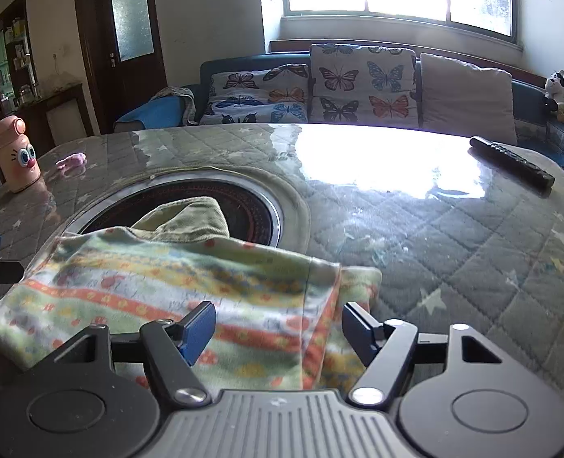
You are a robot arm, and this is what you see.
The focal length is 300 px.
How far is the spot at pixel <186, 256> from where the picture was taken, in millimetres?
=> I'd estimate 234 mm.
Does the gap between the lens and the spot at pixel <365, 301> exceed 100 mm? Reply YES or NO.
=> YES
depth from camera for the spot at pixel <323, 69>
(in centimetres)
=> Its depth is about 154.7 cm.
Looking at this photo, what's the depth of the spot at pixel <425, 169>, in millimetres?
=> Close to 370 mm.
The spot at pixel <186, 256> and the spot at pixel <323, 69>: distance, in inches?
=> Roughly 64.7 in in a straight line.
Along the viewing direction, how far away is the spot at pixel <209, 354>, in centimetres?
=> 15.9 cm.
